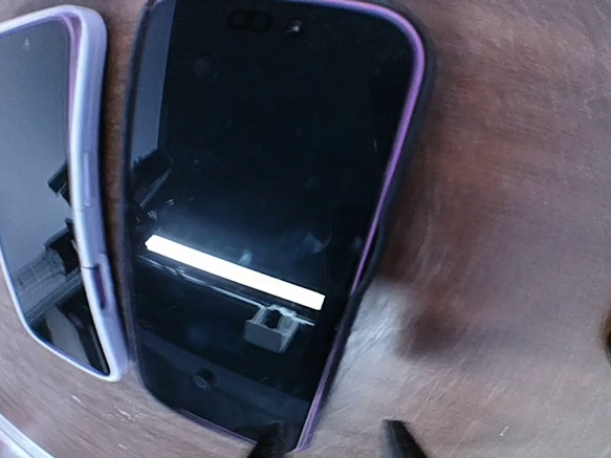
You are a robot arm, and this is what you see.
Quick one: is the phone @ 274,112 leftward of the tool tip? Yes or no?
Yes.
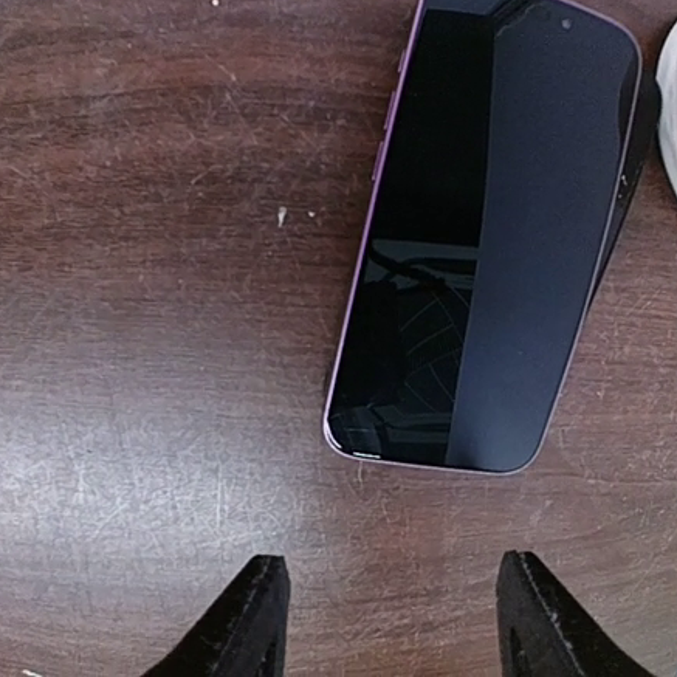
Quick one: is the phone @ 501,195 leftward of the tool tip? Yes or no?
No.
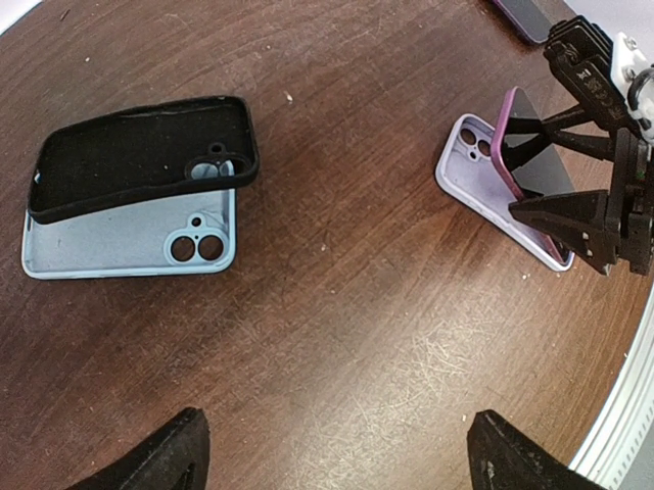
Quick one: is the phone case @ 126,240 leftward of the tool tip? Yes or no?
Yes.
